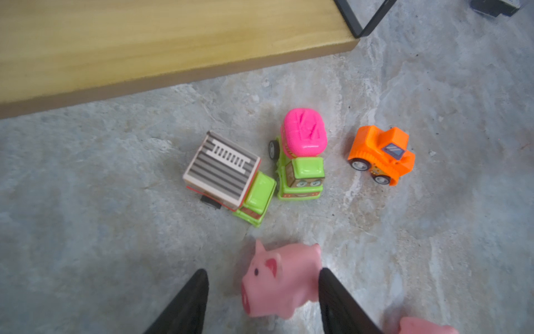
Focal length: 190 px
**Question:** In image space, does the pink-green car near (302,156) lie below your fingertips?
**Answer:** nope

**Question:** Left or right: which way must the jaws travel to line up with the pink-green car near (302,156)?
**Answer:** right

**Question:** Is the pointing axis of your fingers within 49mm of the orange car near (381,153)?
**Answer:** nope

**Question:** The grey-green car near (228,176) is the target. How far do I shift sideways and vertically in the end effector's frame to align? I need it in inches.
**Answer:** left 1in, then up 2in

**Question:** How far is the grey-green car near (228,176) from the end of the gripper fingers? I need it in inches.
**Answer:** 2in

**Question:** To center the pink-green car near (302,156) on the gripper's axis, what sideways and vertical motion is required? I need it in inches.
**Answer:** right 1in, then up 2in

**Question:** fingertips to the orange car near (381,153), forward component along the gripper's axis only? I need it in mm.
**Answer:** 62mm

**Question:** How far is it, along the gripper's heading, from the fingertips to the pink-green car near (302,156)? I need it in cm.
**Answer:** 4cm

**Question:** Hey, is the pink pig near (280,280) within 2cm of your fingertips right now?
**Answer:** yep

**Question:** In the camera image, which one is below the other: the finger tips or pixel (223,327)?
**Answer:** pixel (223,327)

